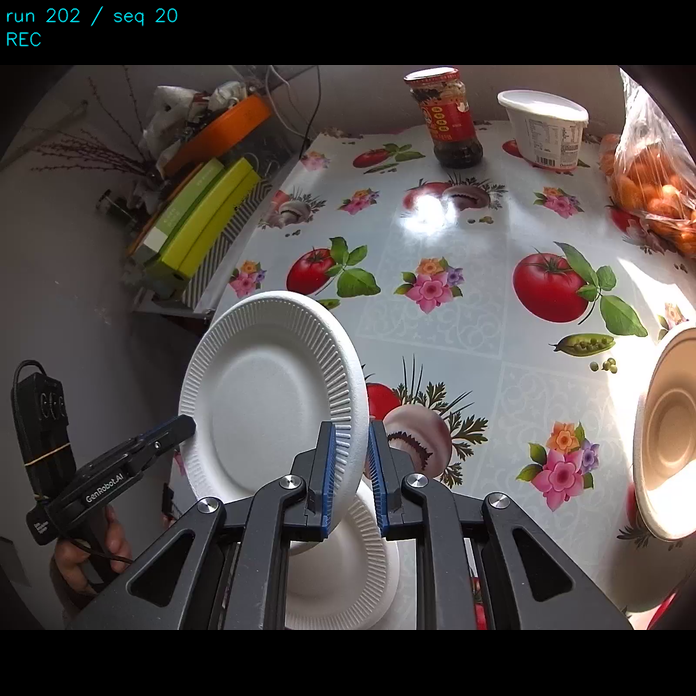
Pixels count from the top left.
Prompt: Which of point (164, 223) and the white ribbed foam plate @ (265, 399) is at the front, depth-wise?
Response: white ribbed foam plate @ (265, 399)

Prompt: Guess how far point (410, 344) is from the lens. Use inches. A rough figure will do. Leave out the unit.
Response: 8

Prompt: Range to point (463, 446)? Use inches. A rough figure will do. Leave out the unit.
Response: 6

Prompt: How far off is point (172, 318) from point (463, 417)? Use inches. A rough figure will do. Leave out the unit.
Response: 43

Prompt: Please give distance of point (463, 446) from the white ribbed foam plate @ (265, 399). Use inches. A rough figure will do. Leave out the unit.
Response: 5

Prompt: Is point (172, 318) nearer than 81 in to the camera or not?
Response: Yes

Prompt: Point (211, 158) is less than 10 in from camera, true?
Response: No

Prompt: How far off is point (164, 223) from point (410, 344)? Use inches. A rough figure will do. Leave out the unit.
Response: 19

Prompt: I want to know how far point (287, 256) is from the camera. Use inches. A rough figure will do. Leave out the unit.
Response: 13

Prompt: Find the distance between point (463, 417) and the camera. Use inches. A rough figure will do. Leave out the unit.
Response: 7

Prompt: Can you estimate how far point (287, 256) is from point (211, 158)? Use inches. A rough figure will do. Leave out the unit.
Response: 14

